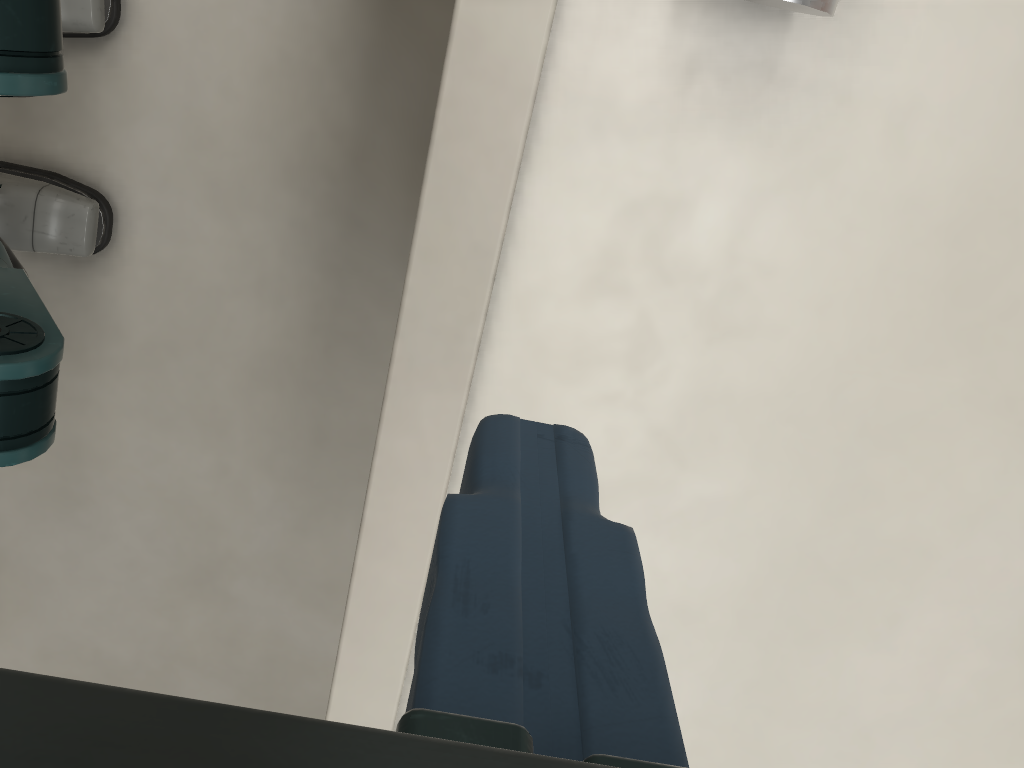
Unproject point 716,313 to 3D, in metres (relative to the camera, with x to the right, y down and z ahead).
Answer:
(0.072, -0.025, 0.297)

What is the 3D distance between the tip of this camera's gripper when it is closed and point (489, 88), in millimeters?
154

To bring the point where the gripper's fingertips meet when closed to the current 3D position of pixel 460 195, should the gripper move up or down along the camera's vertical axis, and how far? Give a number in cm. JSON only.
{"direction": "up", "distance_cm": 7.6}

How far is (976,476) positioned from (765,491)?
80mm

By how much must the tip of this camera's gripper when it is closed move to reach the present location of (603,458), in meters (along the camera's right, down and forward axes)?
(0.032, 0.013, 0.169)

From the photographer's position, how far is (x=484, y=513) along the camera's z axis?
115 millimetres

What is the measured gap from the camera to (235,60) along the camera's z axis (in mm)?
994

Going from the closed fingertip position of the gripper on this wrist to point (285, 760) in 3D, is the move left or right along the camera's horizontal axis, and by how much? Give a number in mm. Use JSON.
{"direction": "left", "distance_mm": 18}

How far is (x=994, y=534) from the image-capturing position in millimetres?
334

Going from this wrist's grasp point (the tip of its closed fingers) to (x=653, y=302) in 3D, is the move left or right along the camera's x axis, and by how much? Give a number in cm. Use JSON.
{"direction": "right", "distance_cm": 4.7}

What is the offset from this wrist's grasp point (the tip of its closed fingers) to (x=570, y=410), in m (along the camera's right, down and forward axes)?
(0.019, -0.005, 0.161)

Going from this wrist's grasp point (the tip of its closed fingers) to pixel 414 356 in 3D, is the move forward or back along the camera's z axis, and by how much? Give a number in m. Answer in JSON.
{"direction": "forward", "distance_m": 0.147}

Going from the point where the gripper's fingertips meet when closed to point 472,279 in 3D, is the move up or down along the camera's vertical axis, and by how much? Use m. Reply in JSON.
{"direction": "up", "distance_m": 0.050}

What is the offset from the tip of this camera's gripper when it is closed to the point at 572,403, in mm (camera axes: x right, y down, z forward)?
(20, -8, 160)

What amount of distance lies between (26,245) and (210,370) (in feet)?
0.87

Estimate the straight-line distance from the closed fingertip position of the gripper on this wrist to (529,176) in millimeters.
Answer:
151

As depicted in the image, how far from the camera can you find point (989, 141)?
27.4 cm

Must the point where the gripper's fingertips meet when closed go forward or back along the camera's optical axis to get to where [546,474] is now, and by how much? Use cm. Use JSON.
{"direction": "back", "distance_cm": 2.1}

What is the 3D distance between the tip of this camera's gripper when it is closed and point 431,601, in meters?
0.06

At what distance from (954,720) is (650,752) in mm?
360
